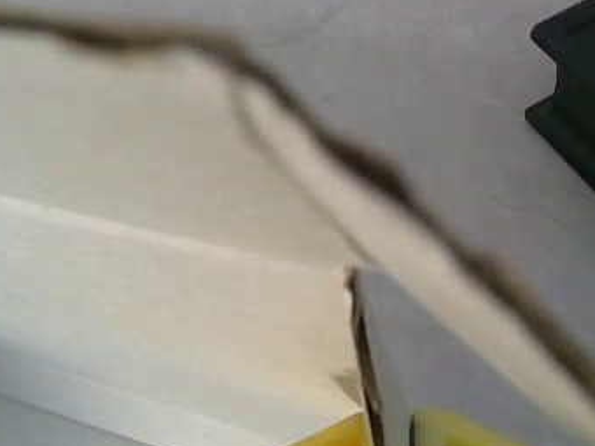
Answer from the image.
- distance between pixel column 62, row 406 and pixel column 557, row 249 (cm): 16
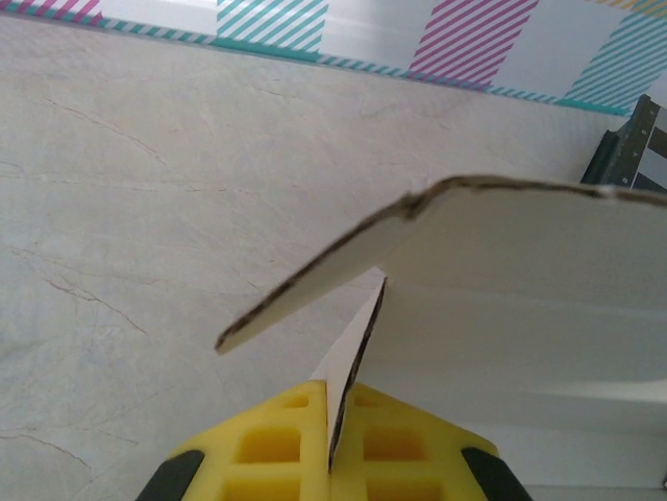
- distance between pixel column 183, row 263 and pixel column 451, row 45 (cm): 31
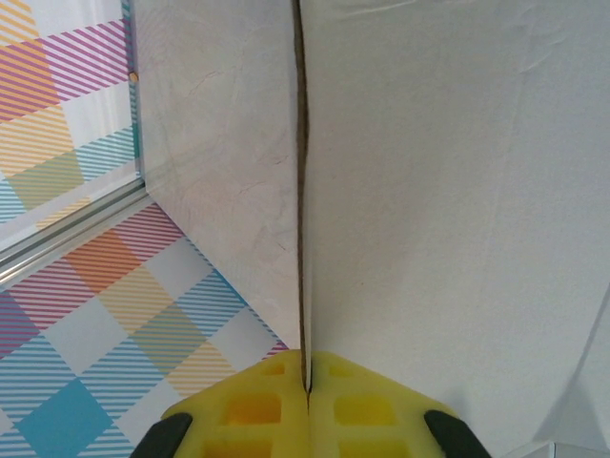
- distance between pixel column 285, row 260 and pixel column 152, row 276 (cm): 32
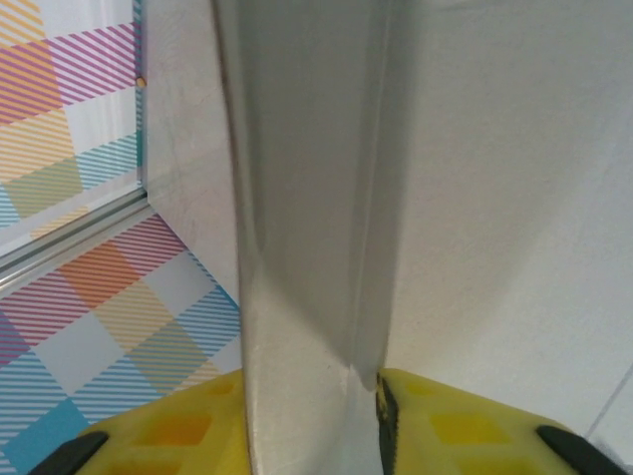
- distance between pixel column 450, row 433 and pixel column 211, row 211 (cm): 47
